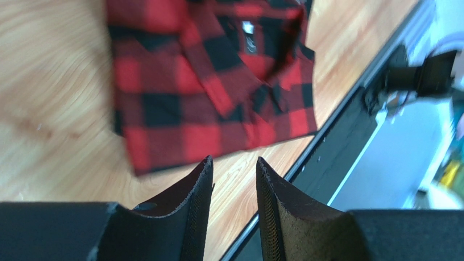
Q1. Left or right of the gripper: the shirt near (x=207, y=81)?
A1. left

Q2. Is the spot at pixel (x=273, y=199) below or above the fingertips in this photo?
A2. below

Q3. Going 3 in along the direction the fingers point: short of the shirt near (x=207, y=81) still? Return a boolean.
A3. true

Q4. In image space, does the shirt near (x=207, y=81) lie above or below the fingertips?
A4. above

